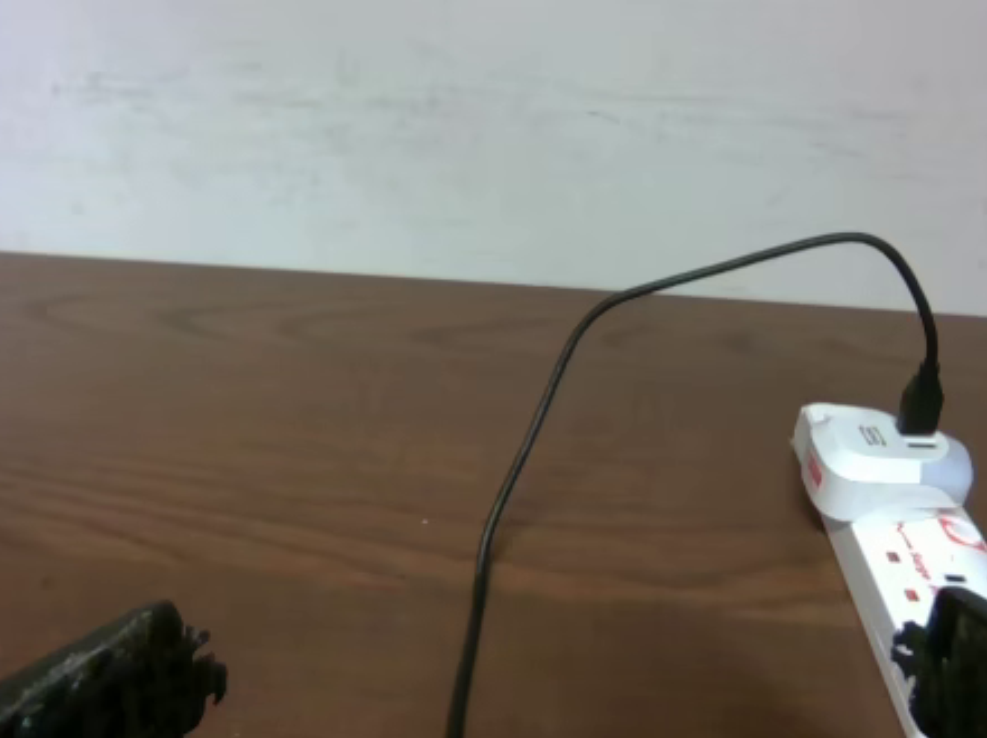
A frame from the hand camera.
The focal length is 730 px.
Q: lateral offset of the white adapter near (885, 479) from the end effector's fingertips. [inches]
Answer: Right by 6.0 in.
Work out how far the white adapter near (885, 479) is from the camera's viewpoint. [inches]
Answer: 12.7 in.
